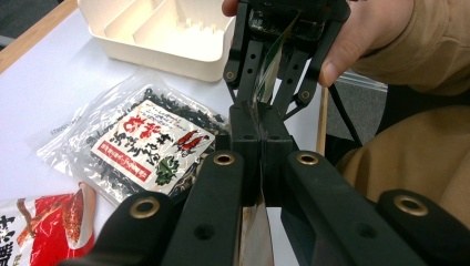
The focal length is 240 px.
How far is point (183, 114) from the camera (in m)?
0.325
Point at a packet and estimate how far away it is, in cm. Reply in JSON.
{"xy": [132, 146], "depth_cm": 29.2}
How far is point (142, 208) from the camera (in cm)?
6.1
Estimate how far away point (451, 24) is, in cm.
22.8
